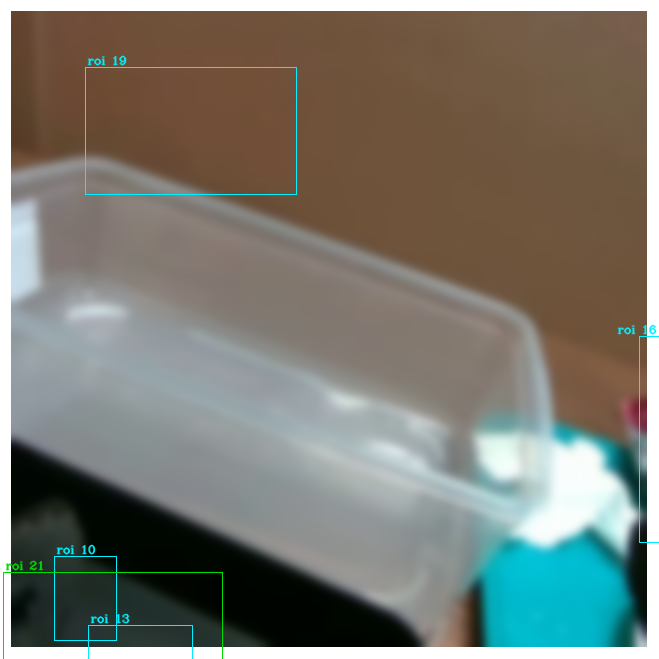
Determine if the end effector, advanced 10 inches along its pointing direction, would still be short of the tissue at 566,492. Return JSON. {"estimate": false}
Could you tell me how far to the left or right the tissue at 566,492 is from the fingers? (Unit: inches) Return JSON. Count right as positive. {"right_in": 5.0}
